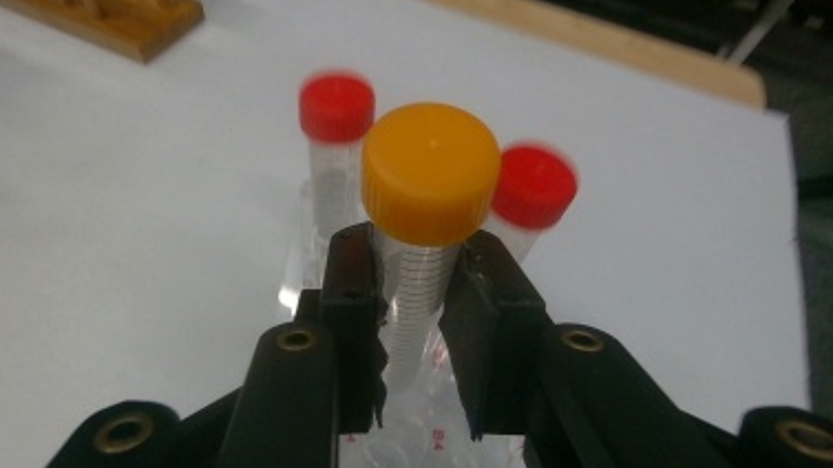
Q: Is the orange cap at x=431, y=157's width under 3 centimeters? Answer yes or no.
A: Yes
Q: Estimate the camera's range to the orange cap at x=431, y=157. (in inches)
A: 2.2 inches from the camera.
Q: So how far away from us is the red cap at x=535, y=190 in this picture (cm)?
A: 11.2 centimeters from the camera.
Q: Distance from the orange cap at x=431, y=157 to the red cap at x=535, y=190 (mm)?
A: 64 millimeters
